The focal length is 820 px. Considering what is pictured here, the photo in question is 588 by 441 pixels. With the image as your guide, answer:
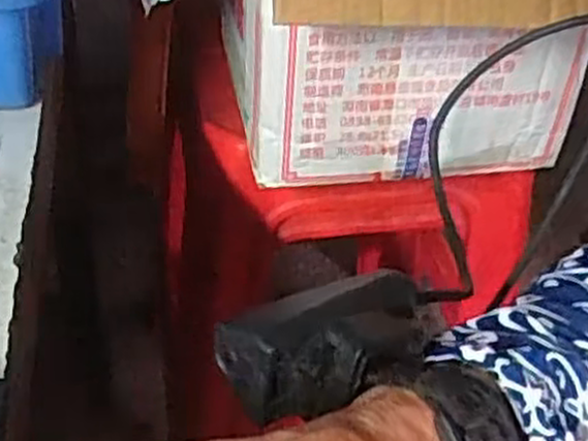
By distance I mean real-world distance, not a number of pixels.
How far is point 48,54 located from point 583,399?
1.038 ft

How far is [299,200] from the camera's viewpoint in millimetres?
668

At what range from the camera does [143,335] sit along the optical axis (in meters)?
1.13

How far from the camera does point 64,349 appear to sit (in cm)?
100.5

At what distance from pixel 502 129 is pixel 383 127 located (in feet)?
0.27

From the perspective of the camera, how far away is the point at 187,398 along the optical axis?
1.03 m

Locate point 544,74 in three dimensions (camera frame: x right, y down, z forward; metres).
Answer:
(0.159, -0.095, 0.550)

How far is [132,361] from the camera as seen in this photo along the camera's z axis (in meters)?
1.05

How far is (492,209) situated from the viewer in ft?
2.35

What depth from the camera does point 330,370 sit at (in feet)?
0.85

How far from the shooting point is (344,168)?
1.914 ft

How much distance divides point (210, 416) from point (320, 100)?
0.59 metres

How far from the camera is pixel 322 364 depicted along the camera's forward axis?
0.26 meters

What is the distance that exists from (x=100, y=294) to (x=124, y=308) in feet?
0.13

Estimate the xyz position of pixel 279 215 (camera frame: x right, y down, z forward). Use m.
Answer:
(-0.013, -0.005, 0.676)

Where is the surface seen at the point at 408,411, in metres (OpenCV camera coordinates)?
(0.031, 0.053, 0.239)
